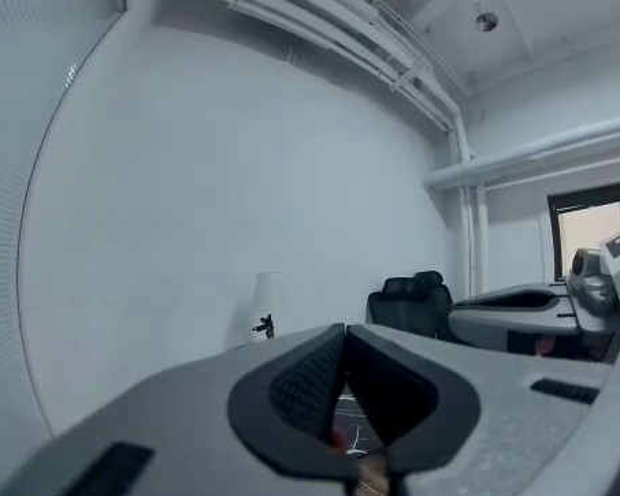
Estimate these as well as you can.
**How far away from the viewer does pixel column 338, row 88 sit?
a. 155 cm
b. 84 cm
c. 284 cm**
a. 155 cm

**How far away from the viewer does pixel column 283, row 197 sit?
a. 132 cm
b. 87 cm**
a. 132 cm

**How far away from the viewer does pixel column 277, row 75 sit?
a. 57 cm
b. 85 cm
c. 192 cm
d. 128 cm**
d. 128 cm

**How far away from the viewer does pixel column 453, row 237 sit?
a. 110 cm
b. 223 cm
c. 450 cm**
b. 223 cm

**How far away from the viewer does pixel column 167, row 146 sit?
a. 23 cm
b. 99 cm
c. 48 cm
d. 11 cm**
b. 99 cm

**How far away from the viewer does pixel column 377, row 51 sit?
a. 130 cm
b. 399 cm
c. 227 cm
d. 702 cm**
a. 130 cm

**Pixel column 535, row 268 is how far from the camera?
a. 262 cm
b. 68 cm
c. 133 cm
d. 514 cm**
c. 133 cm

**How far is pixel column 377, row 51 away from pixel column 453, row 237?
a. 154 cm
b. 229 cm
c. 103 cm**
b. 229 cm

